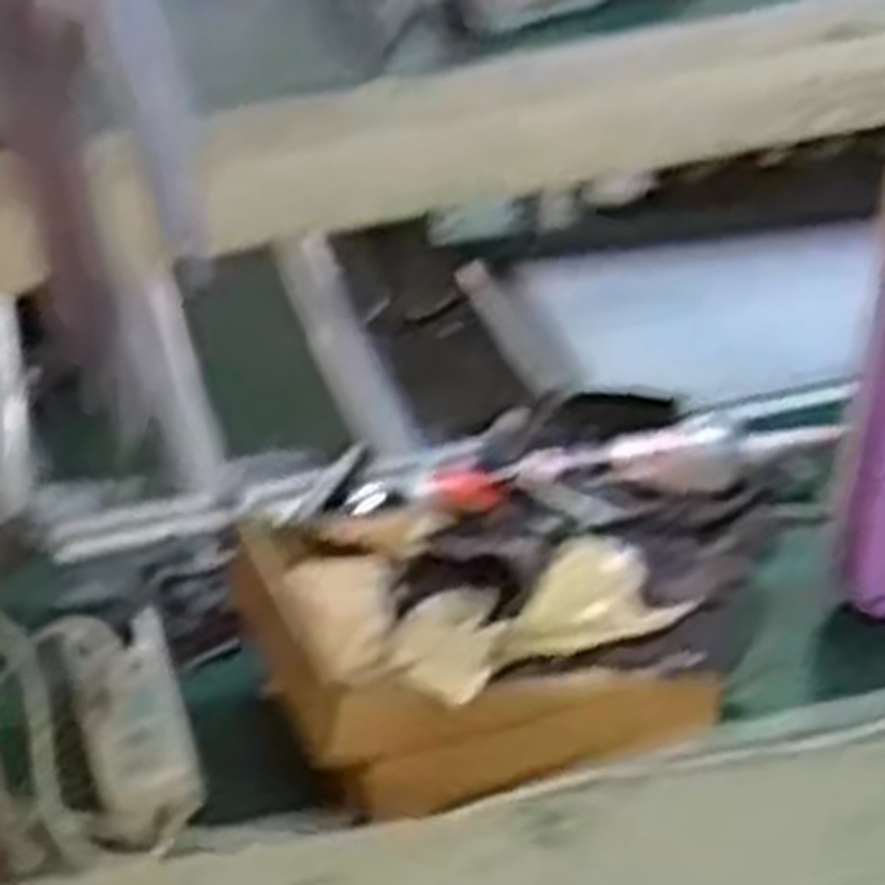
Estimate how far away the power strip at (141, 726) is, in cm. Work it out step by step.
Opposite edges: (108, 620), (161, 848)
Actual span ≈ 13.7 cm
Apparent span = √((161 - 108)² + (848 - 620)²) = 234 px
Focal length ≈ 1600 px
Depth = focal length × actual span / apparent span = 1600 × 13.7 / 234 = 93.7 cm
